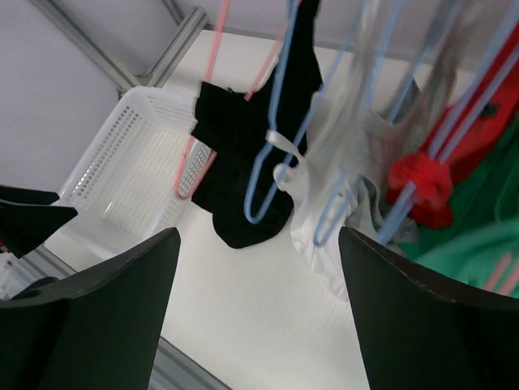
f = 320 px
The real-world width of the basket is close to 35.2 cm.
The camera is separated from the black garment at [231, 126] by 32.7 cm.
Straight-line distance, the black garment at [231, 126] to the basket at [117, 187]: 51.8 cm.
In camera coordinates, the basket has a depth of 74.2 cm.
